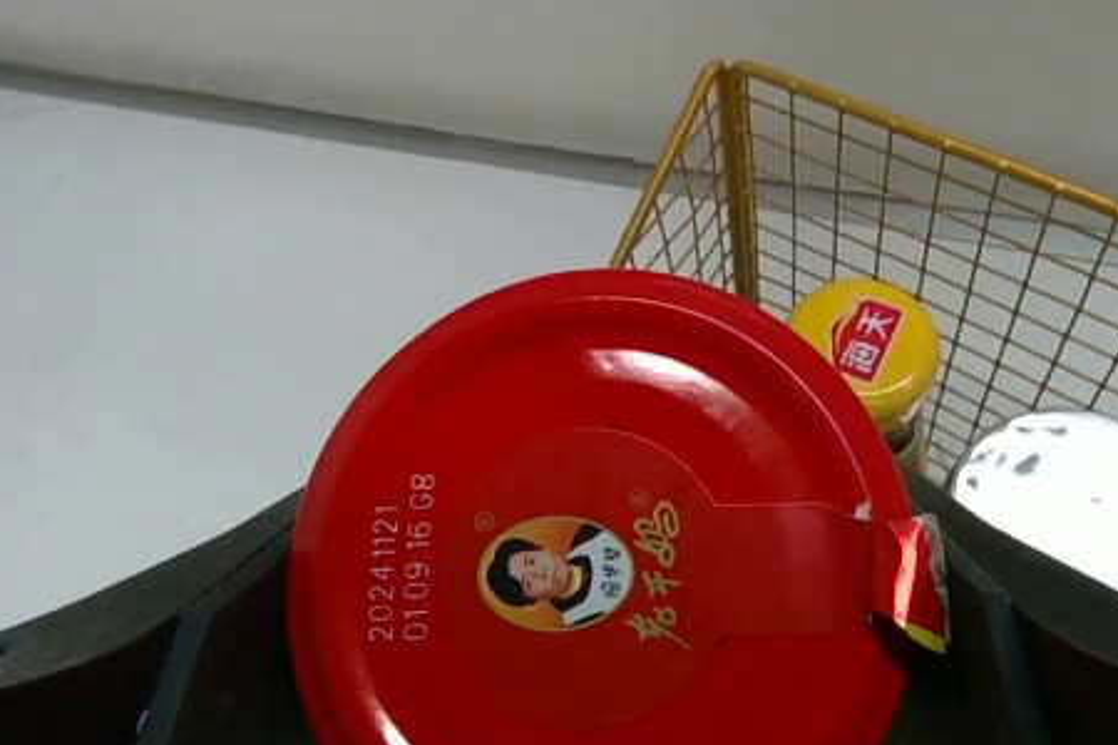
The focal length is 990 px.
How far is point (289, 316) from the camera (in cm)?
51.8
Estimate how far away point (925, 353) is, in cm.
19.9
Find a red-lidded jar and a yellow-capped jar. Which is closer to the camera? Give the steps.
Red-lidded jar: pixel (599, 674), depth ≈ 9.5 cm
Yellow-capped jar: pixel (878, 334), depth ≈ 20.1 cm
Compare the depths: 9.5 < 20.1
Answer: red-lidded jar
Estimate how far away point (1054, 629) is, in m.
0.078
